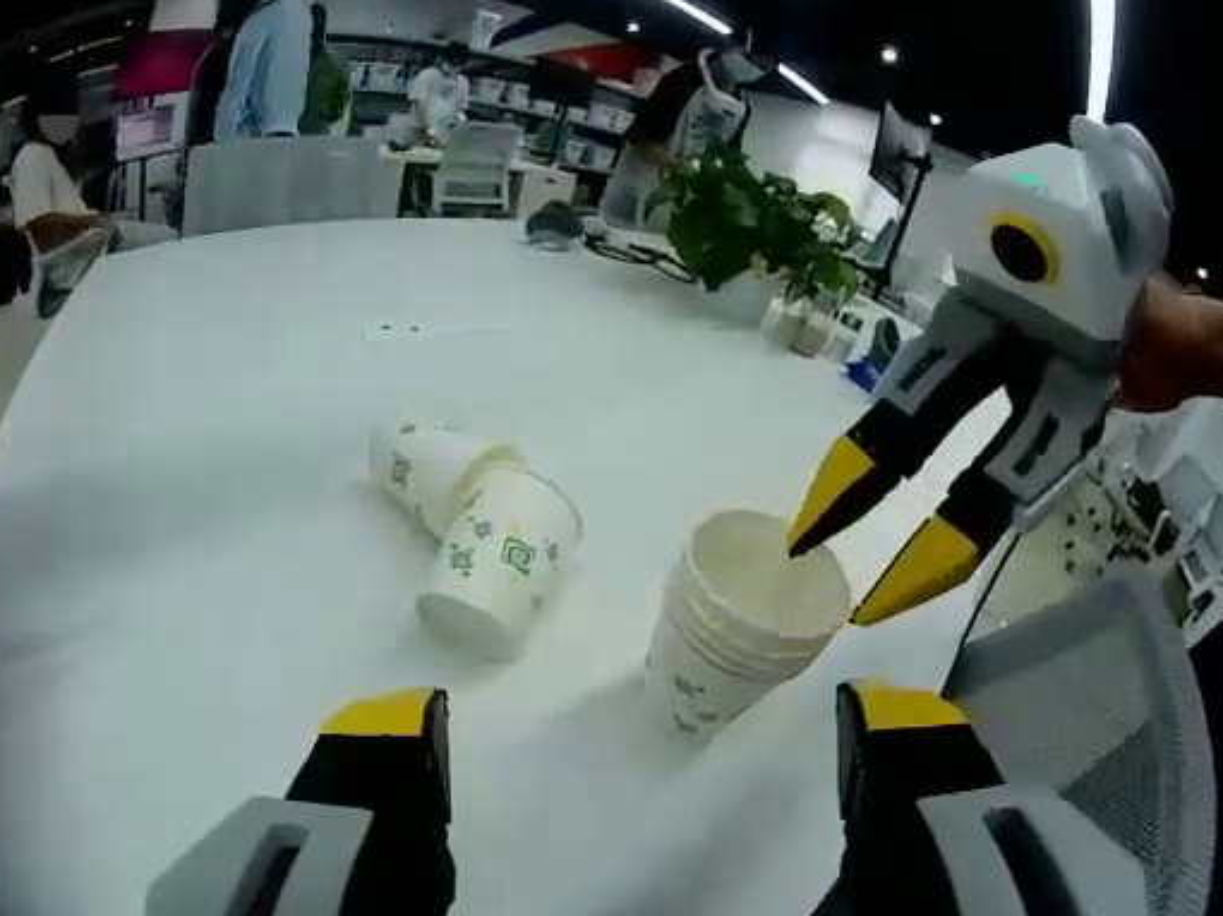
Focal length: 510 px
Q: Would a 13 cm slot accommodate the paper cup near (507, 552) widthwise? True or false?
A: true
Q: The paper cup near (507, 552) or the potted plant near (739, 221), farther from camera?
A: potted plant
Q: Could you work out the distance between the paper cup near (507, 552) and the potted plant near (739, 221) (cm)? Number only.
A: 66.8
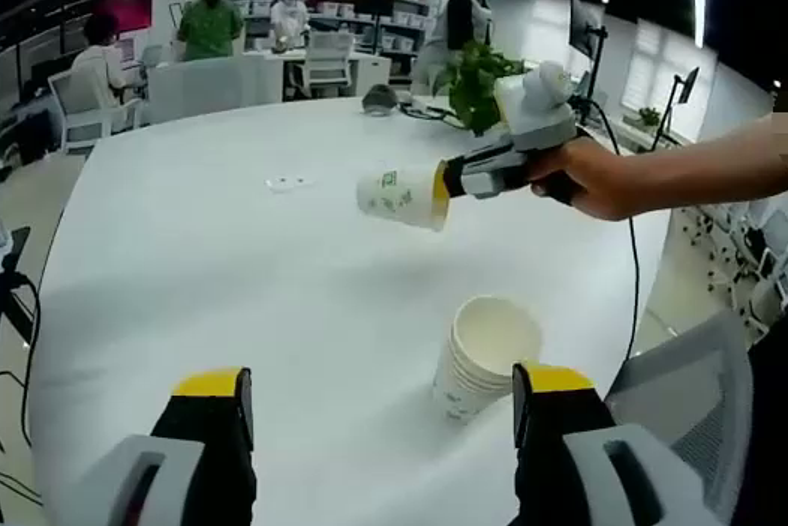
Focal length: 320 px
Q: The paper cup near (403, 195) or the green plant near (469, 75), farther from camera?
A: green plant
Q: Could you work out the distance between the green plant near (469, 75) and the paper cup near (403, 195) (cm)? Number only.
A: 59.6
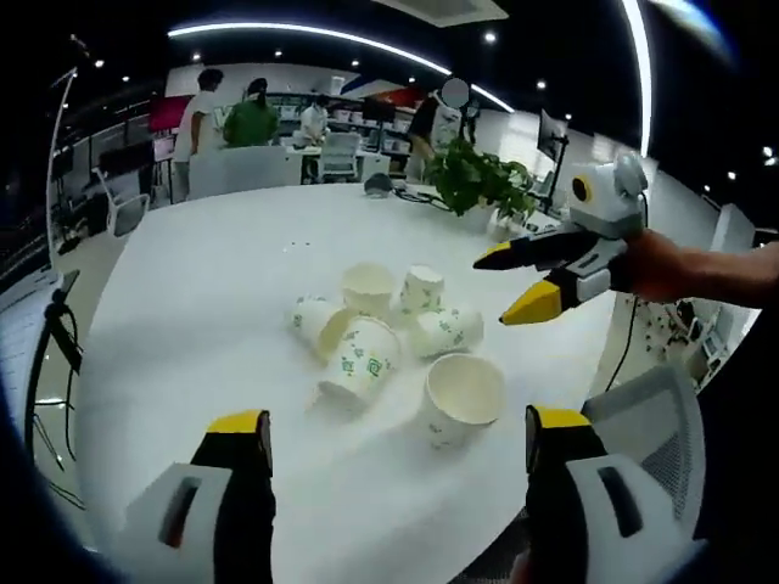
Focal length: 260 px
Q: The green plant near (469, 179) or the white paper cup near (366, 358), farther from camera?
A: green plant
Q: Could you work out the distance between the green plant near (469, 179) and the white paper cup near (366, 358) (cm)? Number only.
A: 66.2
